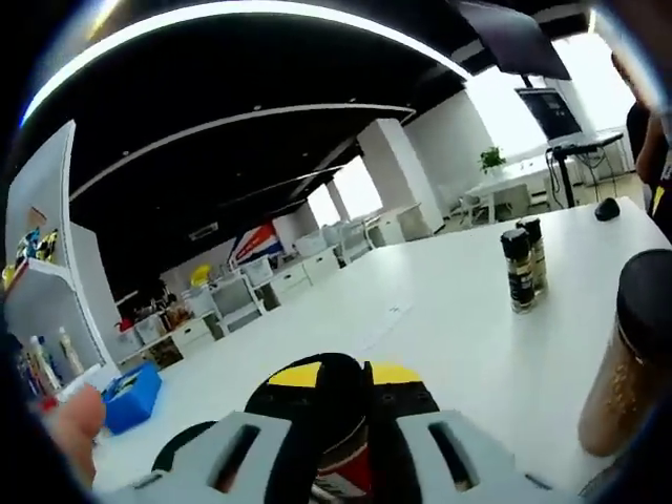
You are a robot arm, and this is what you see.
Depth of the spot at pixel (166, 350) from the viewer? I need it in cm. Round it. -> That's 186 cm.
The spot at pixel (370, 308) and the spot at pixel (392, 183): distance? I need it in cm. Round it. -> About 404 cm apart.
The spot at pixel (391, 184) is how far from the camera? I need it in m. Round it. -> About 4.15 m.
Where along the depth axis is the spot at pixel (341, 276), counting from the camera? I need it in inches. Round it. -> The depth is 37 in.
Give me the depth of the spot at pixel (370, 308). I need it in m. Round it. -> Looks like 0.50 m.
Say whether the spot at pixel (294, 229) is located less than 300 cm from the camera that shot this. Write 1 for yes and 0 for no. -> 0
